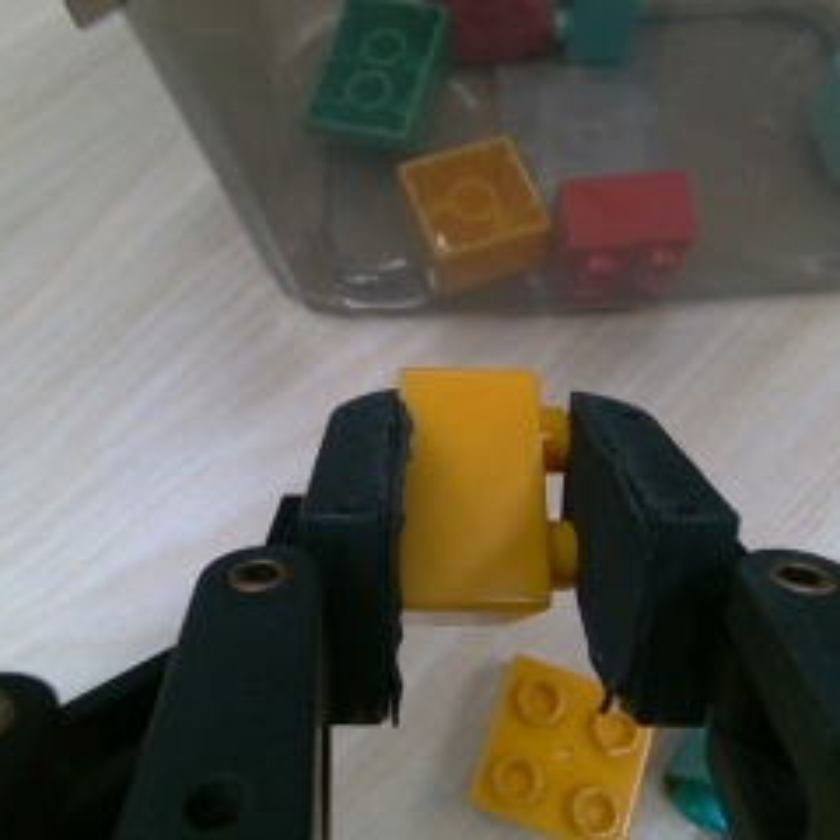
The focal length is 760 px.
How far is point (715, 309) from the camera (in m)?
0.22
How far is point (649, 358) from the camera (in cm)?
21.1
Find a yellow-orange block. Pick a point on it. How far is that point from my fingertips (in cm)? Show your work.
Where the fingertips would meet: pixel (484, 470), depth ≈ 11.4 cm
Yellow-orange block: pixel (558, 778), depth ≈ 15.2 cm
Forward = object depth − fingertip depth = 15.2 − 11.4 = 3.8 cm
Right of the fingertips ≈ 1.8 cm
Down from the fingertips ≈ 6.5 cm
Straight-line distance = √(forward² + right² + down²) = √(3.8² + 1.8² + 6.5²) = 7.7 cm
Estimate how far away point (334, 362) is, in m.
0.21
